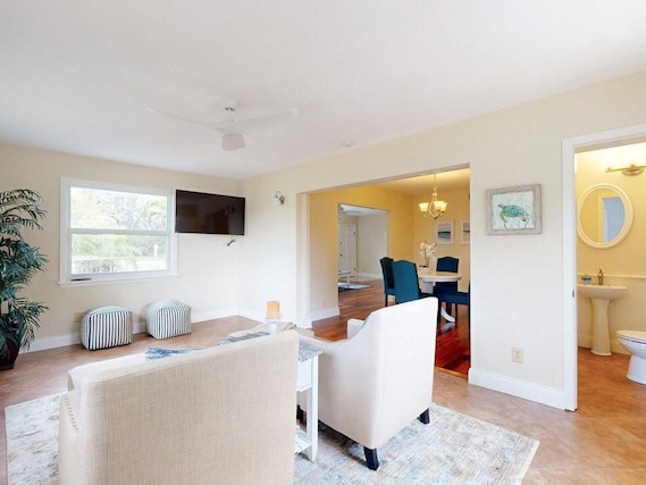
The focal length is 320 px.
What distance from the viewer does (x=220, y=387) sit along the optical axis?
3.52 feet

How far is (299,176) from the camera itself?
15.0 feet

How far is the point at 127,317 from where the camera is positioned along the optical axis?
396 cm

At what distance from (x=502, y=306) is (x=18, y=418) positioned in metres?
3.79

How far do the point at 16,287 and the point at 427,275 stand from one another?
16.0 ft

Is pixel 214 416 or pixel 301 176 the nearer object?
pixel 214 416

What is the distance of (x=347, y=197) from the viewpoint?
5.86 metres

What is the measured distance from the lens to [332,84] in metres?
2.31

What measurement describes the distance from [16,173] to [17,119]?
3.66 ft

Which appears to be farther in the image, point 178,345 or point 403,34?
point 178,345

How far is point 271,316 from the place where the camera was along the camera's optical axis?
2105 millimetres

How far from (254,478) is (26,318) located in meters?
3.40

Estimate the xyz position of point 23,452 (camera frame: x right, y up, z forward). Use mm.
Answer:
(-1806, -1264, 1882)

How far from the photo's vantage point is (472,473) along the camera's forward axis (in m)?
1.76

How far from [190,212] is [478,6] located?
4294 mm

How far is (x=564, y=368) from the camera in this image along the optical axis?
245cm

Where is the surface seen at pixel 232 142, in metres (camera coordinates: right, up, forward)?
(-0.77, 0.84, 2.67)

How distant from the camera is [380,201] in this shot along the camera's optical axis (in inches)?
270

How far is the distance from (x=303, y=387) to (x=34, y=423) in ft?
6.55

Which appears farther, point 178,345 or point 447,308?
point 447,308

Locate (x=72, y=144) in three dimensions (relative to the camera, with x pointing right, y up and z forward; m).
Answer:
(-2.86, 1.11, 3.57)

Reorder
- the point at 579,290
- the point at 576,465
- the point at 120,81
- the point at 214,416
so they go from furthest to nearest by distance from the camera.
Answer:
the point at 579,290, the point at 120,81, the point at 576,465, the point at 214,416

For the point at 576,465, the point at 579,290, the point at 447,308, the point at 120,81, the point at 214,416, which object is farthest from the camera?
the point at 447,308
